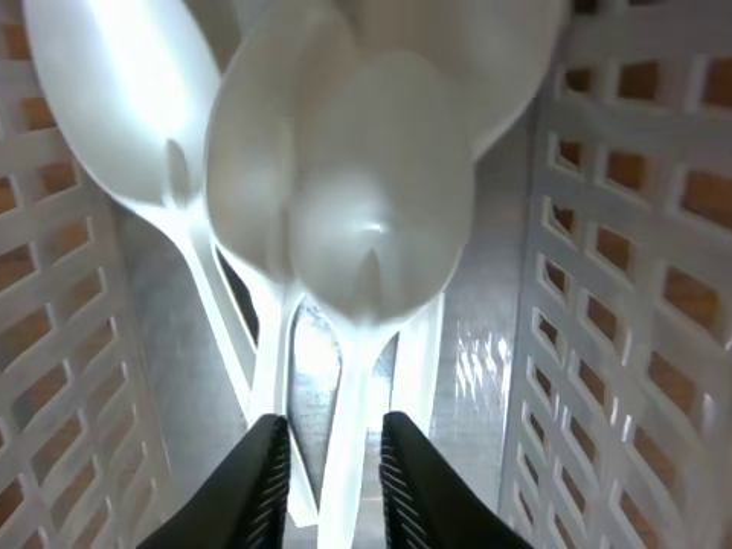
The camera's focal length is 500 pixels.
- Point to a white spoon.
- (369, 215)
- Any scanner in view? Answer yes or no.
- No
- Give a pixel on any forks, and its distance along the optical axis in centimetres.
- I can't find the forks in this picture.
